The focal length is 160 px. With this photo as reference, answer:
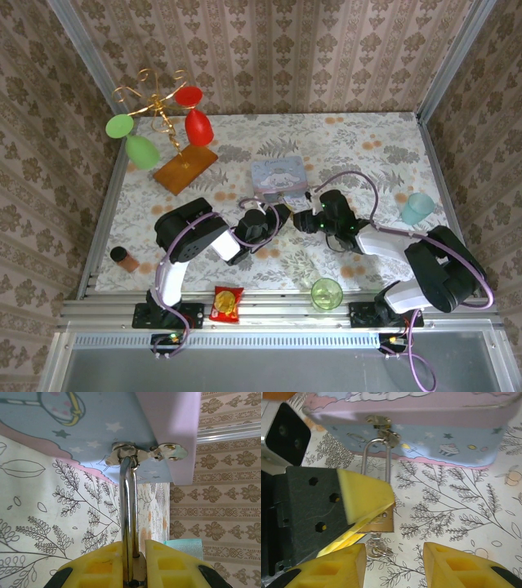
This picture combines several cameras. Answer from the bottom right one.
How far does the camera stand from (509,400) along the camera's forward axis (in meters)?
0.077

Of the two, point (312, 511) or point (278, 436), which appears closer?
point (312, 511)

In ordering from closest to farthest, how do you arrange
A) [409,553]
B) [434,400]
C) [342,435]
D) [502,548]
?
[434,400], [502,548], [409,553], [342,435]

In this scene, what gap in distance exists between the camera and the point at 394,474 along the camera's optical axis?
0.574ft

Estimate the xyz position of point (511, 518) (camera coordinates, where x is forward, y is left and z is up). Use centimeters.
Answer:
(12.1, -9.2, -2.2)

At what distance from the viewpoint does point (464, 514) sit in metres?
0.135

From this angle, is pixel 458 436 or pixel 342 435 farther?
pixel 342 435

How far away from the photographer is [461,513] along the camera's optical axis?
0.136m

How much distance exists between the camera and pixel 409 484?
16.4 cm

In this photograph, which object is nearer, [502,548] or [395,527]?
[502,548]

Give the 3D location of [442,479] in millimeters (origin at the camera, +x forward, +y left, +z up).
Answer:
(153, -48, 10)

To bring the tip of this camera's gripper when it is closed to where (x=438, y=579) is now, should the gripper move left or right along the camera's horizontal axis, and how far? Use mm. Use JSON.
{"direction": "right", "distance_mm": 18}

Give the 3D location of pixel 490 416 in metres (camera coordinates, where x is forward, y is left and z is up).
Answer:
(0.085, -0.053, 0.040)

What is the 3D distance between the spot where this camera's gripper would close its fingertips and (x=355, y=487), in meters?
0.044

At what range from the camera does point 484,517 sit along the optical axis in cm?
12.9

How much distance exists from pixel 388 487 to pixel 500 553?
0.317 feet

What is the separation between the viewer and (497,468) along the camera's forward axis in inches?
5.41

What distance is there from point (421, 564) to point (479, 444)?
0.105 m

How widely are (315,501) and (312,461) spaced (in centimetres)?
17.2

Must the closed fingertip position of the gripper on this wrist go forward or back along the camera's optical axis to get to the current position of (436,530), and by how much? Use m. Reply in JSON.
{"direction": "forward", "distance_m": 0.046}

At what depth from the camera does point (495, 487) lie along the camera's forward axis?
5.25 inches

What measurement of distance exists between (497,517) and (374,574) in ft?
0.381

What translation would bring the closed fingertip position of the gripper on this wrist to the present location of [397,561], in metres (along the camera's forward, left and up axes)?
(0.049, -0.003, -0.029)

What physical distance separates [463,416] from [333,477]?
0.083 meters

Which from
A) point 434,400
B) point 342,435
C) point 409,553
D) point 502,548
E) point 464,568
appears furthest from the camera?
point 342,435

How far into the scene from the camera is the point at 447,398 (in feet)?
0.296

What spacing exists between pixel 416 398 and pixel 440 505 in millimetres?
90
